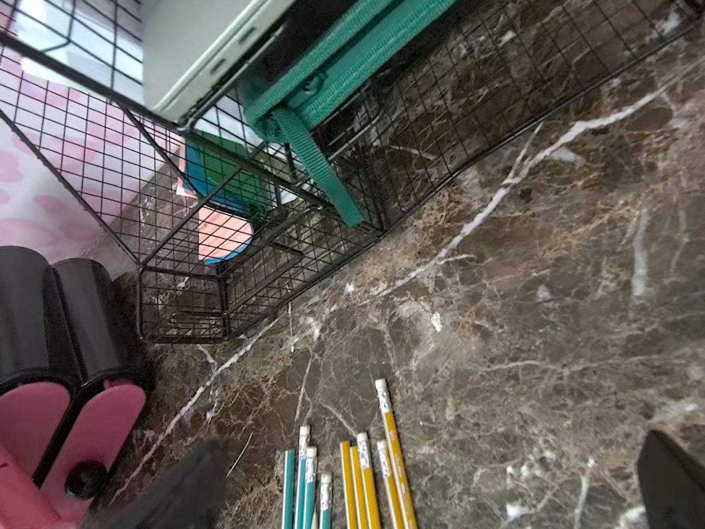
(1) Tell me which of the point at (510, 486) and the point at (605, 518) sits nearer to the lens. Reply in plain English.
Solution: The point at (605, 518) is closest.
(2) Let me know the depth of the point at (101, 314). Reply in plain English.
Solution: Close to 45.3 centimeters.
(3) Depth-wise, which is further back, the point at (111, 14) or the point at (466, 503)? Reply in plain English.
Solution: I think the point at (466, 503).
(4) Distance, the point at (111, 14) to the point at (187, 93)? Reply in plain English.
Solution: Approximately 6.1 centimeters.
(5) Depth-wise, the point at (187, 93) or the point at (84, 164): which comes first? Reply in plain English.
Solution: Pretty sure it's the point at (187, 93).
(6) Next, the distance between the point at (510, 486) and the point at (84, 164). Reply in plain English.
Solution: Best guess: 60.8 centimeters.
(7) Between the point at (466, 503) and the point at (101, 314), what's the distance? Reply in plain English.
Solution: Straight line: 41.0 centimeters.
